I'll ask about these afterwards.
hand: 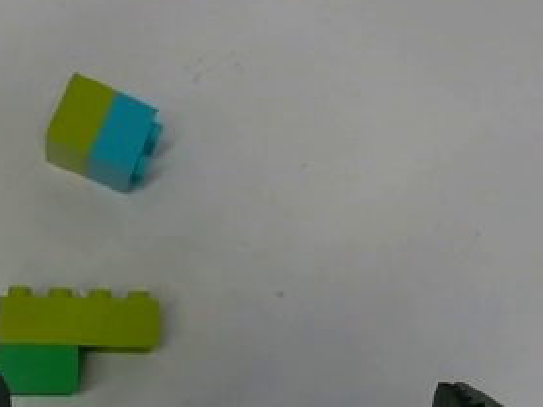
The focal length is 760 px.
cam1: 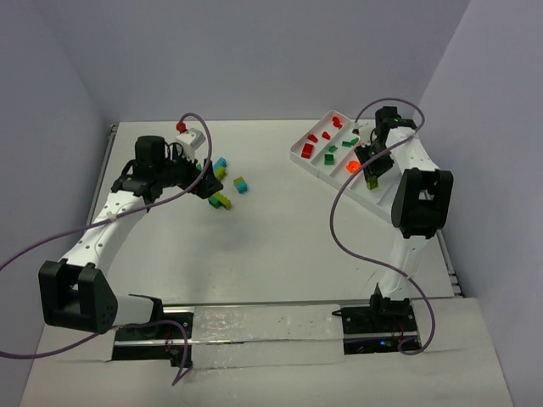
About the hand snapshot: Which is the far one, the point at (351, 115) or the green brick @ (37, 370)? the point at (351, 115)
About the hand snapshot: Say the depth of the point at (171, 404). 326 millimetres
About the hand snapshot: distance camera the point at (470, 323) 374 millimetres
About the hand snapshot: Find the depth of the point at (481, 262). 385 millimetres
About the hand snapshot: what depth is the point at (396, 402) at 353 millimetres
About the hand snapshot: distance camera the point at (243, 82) 377 millimetres
